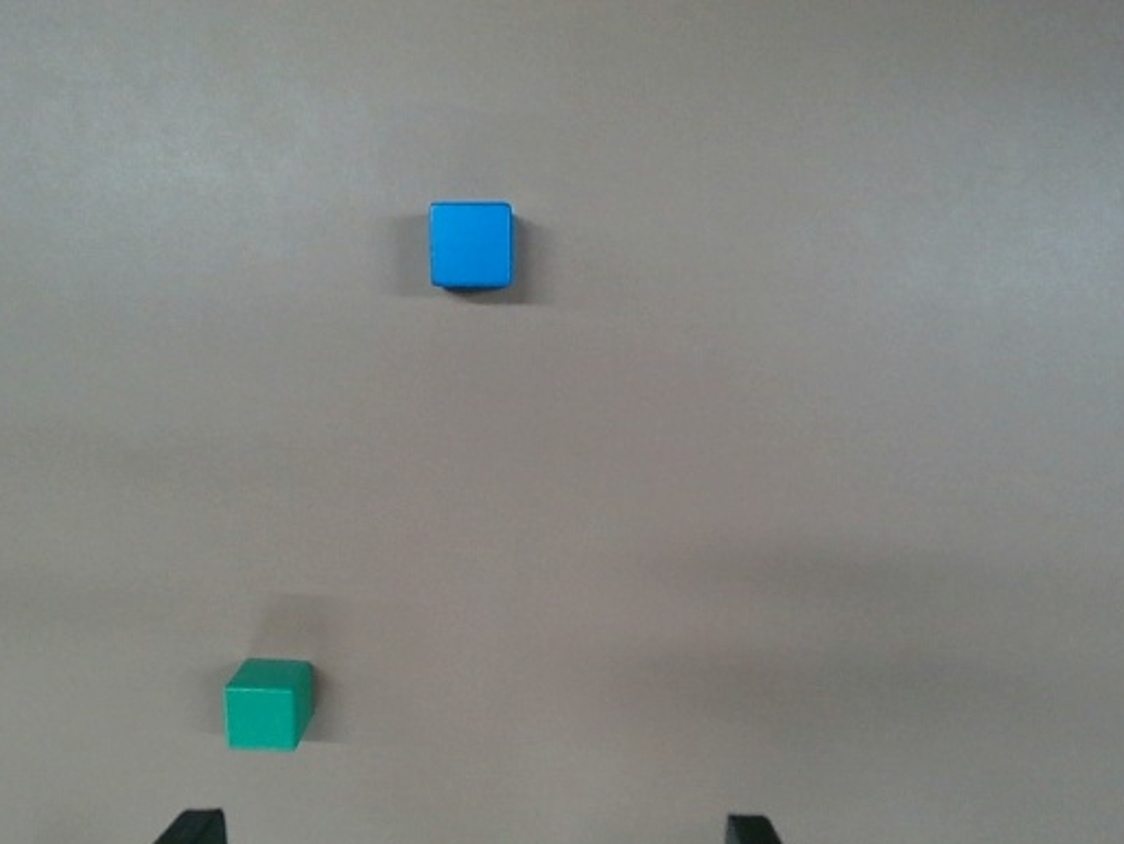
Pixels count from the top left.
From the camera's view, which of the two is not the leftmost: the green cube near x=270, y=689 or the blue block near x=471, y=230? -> The blue block
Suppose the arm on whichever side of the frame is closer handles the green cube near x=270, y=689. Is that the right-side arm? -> No
